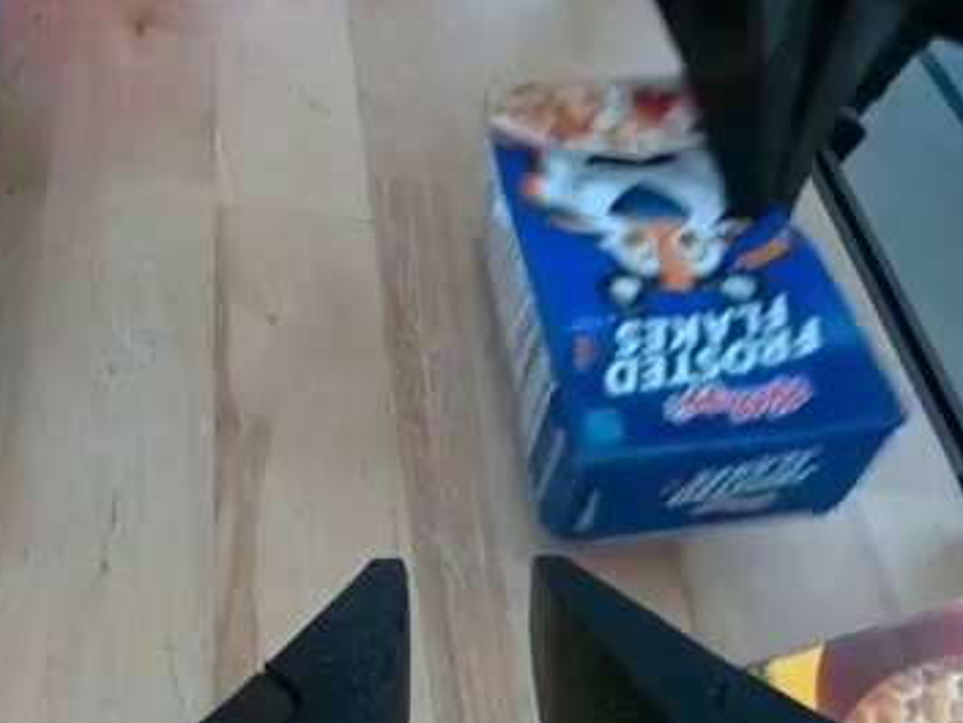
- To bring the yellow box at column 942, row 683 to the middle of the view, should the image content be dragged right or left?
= left
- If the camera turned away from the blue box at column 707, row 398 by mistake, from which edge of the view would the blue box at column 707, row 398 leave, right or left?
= right
